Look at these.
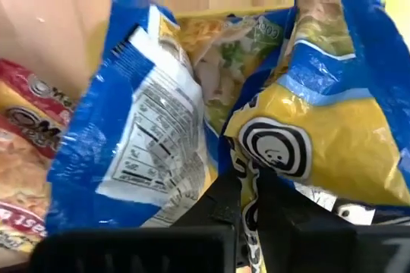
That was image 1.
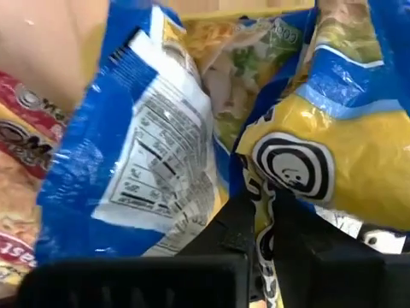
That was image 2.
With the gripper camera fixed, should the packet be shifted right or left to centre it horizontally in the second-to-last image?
right
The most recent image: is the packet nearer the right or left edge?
left
